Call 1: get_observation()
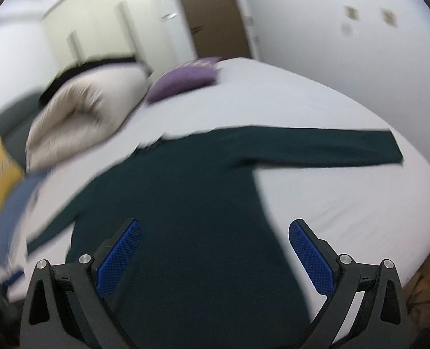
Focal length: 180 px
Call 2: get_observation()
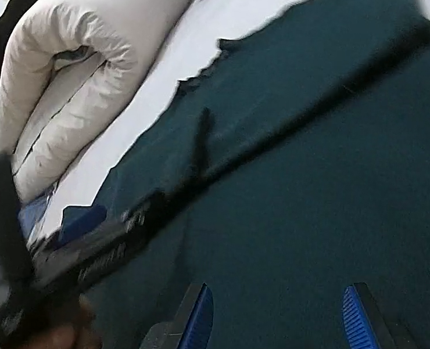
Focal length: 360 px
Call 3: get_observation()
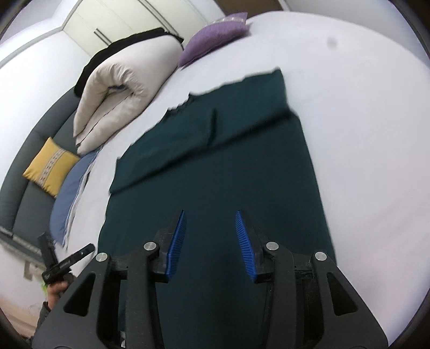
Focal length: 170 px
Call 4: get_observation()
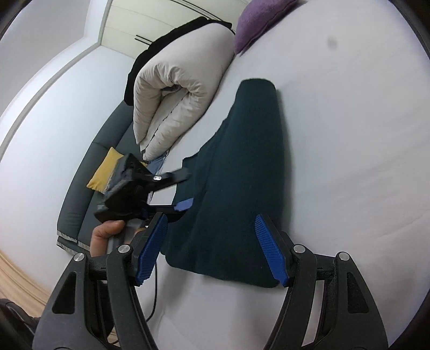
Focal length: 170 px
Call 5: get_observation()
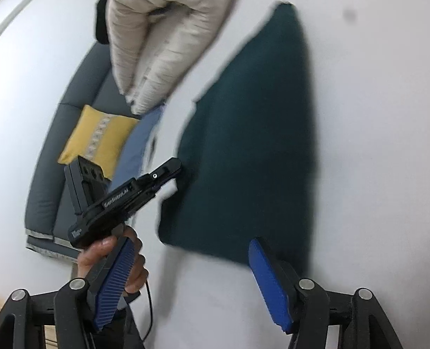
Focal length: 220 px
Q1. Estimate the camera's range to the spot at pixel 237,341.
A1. 138 mm

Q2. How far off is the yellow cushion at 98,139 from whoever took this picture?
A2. 1227 mm

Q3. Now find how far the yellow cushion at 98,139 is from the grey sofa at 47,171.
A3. 508 mm

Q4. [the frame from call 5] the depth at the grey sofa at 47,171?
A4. 1242 mm

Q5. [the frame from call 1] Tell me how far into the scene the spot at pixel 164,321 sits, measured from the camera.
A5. 182 mm

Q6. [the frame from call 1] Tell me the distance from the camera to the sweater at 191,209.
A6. 326 mm

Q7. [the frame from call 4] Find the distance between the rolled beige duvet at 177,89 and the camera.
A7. 740 mm

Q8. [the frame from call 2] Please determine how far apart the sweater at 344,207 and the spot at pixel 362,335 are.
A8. 102 mm

